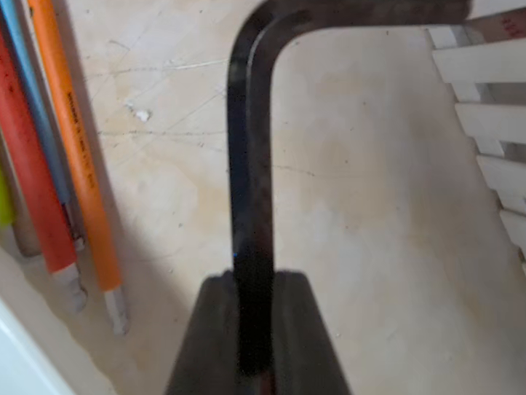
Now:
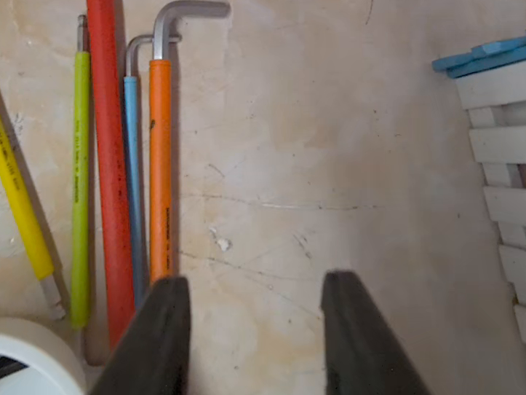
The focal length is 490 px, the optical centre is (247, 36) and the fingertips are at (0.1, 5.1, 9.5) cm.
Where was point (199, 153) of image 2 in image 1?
[97, 32]
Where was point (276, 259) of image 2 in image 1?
[202, 116]
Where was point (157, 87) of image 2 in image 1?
out of view
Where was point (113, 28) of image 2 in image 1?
out of view
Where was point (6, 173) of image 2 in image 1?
out of view
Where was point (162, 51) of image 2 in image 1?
out of view
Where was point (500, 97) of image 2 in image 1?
out of view
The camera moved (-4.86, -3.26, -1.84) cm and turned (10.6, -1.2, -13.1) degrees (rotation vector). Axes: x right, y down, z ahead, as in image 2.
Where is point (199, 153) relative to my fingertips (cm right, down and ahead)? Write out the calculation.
Same point in image 1: (97, 32)
Lens distortion: small
Without the rotation = (97, 32) rotated by (-10.6, 1.2, 13.1) degrees = (101, 89)
Parallax in x = 101 - 199 = -98 px
Pixels from centre = 101 - 247 = -146 px
Depth = (focal length * move right - pixels from centre * move ahead) / parallax = (490 * (-4.86) - (-146) * (-1.84)) / (-98) = (-2381.4 - 268.64) / (-98) = -2650.04 / (-98) = 27.0 cm
Right of the camera ~ -2.6 cm
Down from the camera ~ 6.0 cm
From the fingertips = (right, down, depth) - fingertips = (-2.6, 6.0, 27.0) - (0.1, 5.1, 9.5) = (-2.7, 0.9, 17.5) cm
If I closed now, would that point be between the fingertips? no
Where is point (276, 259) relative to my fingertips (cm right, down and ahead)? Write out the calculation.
Same point in image 1: (202, 116)
Lens distortion: small
Without the rotation = (202, 116) rotated by (-10.6, 1.2, 13.1) degrees = (182, 200)
Parallax in x = 182 - 276 = -94 px
Pixels from centre = 182 - 247 = -65 px
Depth = (focal length * move right - pixels from centre * move ahead) / parallax = (490 * (-4.86) - (-65) * (-1.84)) / (-94) = (-2381.4 - 119.6) / (-94) = -2501 / (-94) = 26.6 cm
Right of the camera ~ 1.6 cm
Down from the camera ~ 11.2 cm
From the fingertips = (right, down, depth) - fingertips = (1.6, 11.2, 26.6) - (0.1, 5.1, 9.5) = (1.5, 6.1, 17.1) cm
If I closed now, would that point be between the fingertips? no
